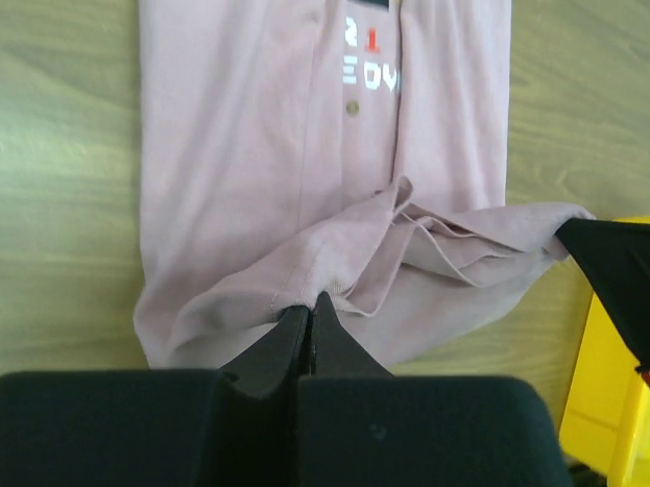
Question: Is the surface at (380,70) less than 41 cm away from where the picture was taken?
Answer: Yes.

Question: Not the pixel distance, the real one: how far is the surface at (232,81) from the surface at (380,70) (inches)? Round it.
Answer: 4 in.

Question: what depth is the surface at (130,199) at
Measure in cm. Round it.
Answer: 18 cm.

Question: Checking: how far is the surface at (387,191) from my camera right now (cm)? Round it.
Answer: 21 cm.

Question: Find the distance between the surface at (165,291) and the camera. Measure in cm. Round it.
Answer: 19 cm.

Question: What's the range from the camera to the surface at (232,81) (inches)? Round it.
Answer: 8 in.

